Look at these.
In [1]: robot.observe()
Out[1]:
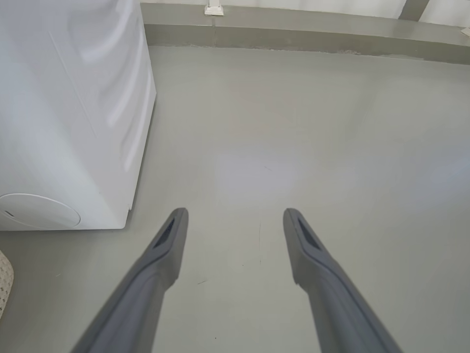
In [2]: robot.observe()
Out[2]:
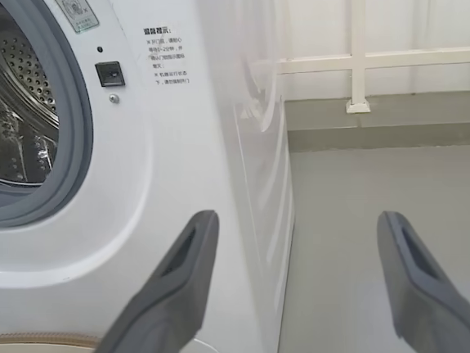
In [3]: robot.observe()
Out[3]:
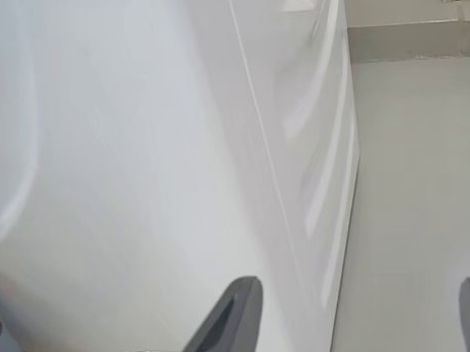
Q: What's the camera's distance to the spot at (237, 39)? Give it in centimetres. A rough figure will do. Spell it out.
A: Twenty-five centimetres.
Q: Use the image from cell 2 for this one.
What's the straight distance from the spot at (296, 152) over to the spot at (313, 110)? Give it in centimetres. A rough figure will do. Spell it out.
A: Fifteen centimetres.
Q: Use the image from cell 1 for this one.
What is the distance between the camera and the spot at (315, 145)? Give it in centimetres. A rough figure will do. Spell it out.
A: Fifty-eight centimetres.
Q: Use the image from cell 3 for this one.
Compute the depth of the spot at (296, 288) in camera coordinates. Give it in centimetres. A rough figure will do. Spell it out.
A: Thirty-five centimetres.
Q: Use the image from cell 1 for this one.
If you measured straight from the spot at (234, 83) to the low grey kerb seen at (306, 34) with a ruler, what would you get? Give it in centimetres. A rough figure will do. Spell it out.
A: Thirty-seven centimetres.
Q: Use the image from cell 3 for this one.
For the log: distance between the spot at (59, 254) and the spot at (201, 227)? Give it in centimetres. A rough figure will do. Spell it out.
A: Ten centimetres.
